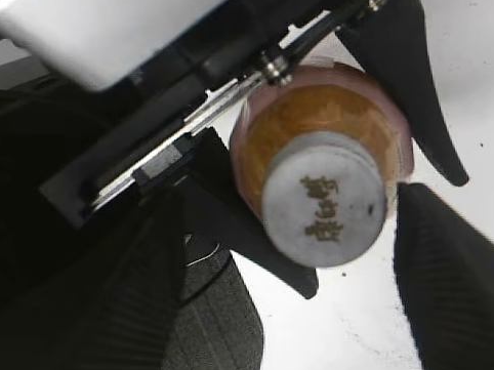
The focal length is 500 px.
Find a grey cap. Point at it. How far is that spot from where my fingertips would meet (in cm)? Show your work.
Where the fingertips would meet: at (292, 224), depth ≈ 12.1 cm
Grey cap: at (325, 204), depth ≈ 11.5 cm
Ahead = object depth - fingertip depth = 11.5 - 12.1 = -0.6 cm
Right of the fingertips ≈ 0.8 cm
Down from the fingertips ≈ -0.6 cm
Straight-line distance = √(ahead² + right² + down²) = √((-0.6)² + 0.8² + (-0.6)²) = 1.2 cm
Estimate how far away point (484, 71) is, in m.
0.321
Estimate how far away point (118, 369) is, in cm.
7.7
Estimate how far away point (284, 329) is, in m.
0.351
